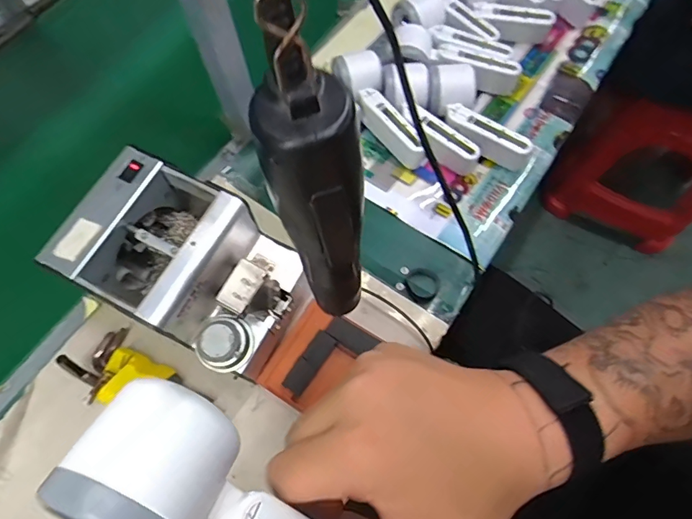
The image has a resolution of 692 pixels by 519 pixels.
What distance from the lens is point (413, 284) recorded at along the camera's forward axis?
0.49m

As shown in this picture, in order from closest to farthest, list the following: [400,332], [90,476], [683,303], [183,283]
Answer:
[90,476], [683,303], [183,283], [400,332]

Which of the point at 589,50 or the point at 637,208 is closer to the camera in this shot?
the point at 589,50

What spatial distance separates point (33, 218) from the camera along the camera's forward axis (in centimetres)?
74.8

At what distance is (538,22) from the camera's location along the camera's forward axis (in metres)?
0.61

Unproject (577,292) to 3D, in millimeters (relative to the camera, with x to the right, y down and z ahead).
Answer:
(706, 101, 1361)

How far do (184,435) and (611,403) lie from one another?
0.20 meters

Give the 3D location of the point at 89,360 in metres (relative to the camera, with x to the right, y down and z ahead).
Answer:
(-0.274, 0.108, 0.479)

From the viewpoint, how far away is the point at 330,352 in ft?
1.43

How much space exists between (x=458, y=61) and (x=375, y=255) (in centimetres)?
27.4

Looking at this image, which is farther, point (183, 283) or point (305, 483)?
point (183, 283)

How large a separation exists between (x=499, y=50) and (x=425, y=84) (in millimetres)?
117

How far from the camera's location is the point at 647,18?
0.85 metres

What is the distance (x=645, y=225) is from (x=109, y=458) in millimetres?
1525

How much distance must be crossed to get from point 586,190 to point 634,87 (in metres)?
0.34

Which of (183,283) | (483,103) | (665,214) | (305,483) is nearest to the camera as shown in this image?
(305,483)

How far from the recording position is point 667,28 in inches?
33.77

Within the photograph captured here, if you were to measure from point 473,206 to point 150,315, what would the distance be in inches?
14.59

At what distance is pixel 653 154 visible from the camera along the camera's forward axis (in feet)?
4.01

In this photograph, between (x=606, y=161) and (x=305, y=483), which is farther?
(x=606, y=161)

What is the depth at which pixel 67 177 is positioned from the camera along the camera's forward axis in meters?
0.78

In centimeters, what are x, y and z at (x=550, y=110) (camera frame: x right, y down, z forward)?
(26.9, -19.6, 58.7)

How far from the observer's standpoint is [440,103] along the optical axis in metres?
0.56
